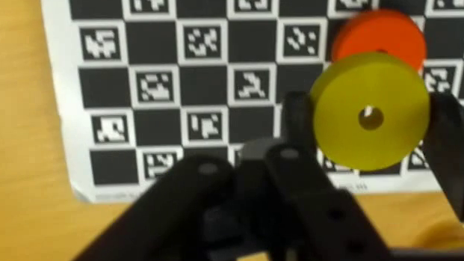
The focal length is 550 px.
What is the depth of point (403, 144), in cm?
16.3
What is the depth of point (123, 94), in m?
0.23
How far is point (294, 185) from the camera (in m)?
0.11
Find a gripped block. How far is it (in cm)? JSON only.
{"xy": [370, 150], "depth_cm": 16.2}
